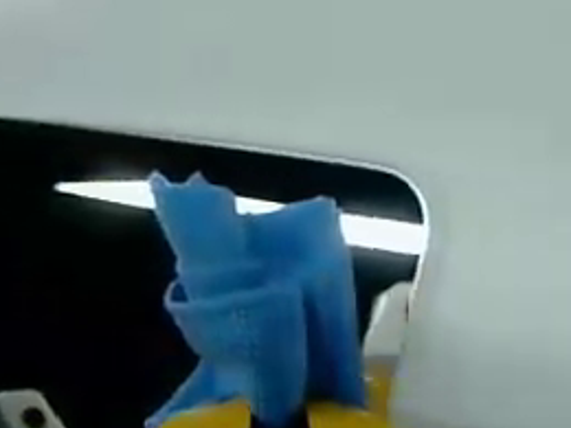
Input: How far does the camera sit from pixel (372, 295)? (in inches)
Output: 5.3
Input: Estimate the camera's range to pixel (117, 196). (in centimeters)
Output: 16.9
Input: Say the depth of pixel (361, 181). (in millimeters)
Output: 143
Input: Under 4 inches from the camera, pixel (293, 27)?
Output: No
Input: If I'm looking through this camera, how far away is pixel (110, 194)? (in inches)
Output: 6.7
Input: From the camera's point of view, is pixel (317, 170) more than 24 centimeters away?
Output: No
